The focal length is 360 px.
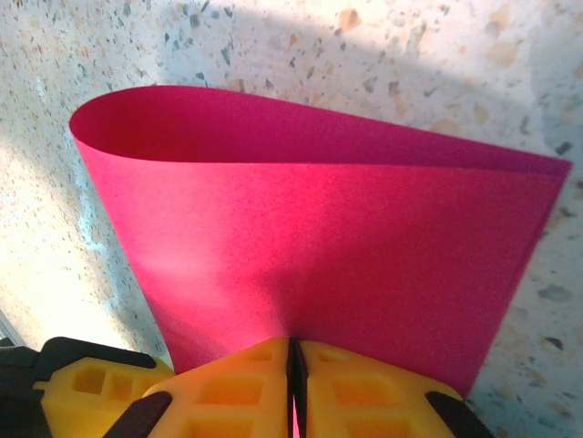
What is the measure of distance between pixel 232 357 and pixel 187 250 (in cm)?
2.9

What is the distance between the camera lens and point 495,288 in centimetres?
5.6

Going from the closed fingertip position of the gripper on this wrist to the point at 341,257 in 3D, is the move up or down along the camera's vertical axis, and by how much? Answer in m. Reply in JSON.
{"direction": "up", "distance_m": 0.028}

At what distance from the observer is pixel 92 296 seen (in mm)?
188

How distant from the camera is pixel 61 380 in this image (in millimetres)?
119

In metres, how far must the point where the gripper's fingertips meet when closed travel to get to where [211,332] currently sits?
0.03

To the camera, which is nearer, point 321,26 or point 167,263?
point 321,26

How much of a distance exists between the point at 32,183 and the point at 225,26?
179 millimetres

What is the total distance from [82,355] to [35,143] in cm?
11.0

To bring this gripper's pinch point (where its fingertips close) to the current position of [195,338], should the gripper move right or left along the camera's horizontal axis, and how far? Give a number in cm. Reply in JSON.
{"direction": "left", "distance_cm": 3.2}

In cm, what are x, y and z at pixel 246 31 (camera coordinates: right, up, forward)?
(-1.0, 3.9, 7.3)

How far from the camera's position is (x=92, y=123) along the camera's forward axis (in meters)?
0.08

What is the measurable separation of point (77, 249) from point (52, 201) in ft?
0.10

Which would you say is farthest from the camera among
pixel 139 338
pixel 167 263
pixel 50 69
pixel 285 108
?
pixel 139 338

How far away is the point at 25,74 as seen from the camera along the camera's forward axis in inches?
6.09

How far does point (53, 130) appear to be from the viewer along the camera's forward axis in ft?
0.51

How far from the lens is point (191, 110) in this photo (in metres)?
0.08

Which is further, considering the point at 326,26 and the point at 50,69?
the point at 50,69

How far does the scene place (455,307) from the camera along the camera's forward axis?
0.06 metres

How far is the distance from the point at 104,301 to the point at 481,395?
173mm

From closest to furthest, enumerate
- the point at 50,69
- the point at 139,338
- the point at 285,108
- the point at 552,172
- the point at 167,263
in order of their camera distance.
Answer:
1. the point at 552,172
2. the point at 285,108
3. the point at 167,263
4. the point at 50,69
5. the point at 139,338

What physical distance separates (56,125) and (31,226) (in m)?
0.11

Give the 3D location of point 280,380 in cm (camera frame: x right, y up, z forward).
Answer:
(-0.2, -2.9, 6.6)

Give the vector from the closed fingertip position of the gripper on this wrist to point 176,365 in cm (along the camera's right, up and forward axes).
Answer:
(-4.5, -1.8, 3.9)

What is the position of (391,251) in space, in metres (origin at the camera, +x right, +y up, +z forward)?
(0.017, -0.005, 0.063)

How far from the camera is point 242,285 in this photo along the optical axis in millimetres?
87
